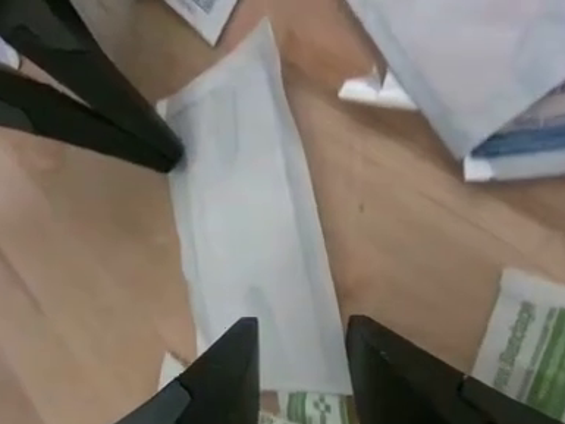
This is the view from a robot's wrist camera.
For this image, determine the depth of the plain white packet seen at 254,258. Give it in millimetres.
124 millimetres.
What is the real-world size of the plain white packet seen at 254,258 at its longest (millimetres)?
87 millimetres.
